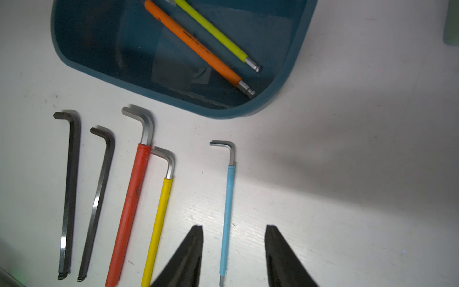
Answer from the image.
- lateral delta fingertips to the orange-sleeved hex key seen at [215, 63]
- 1.7 centimeters left
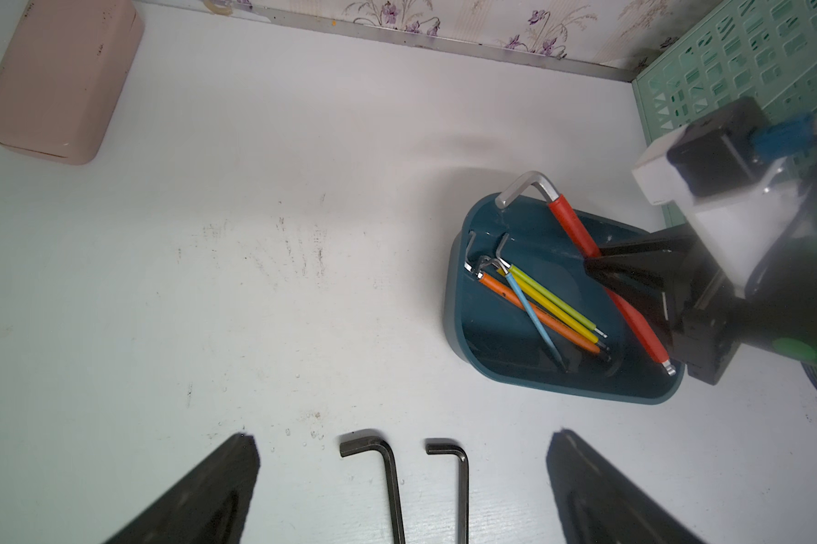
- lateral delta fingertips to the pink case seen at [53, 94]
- 29.7 centimeters left
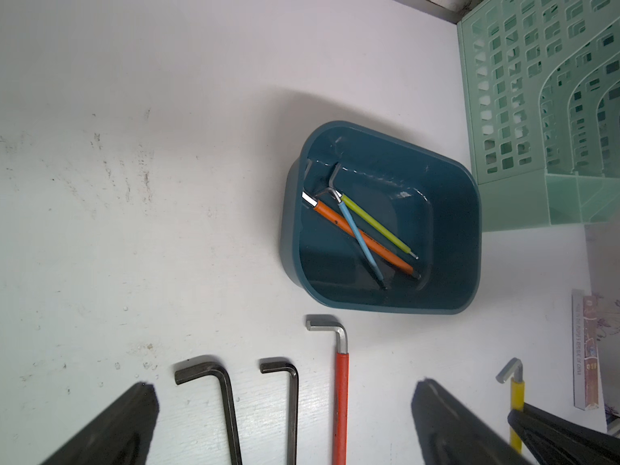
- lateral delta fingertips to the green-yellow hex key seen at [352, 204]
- 7.8 centimeters right
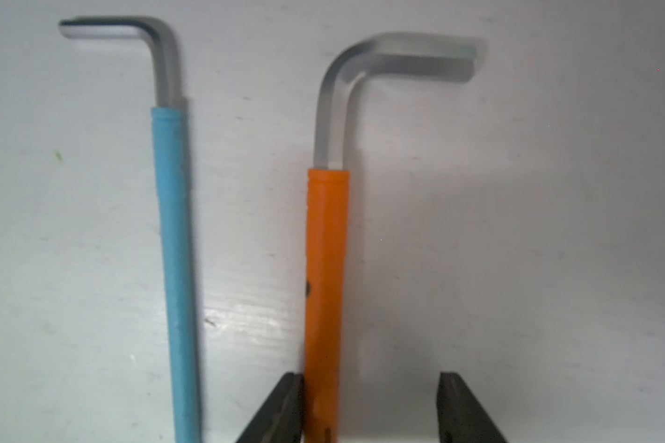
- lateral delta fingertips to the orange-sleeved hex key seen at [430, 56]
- 1.8 centimeters right
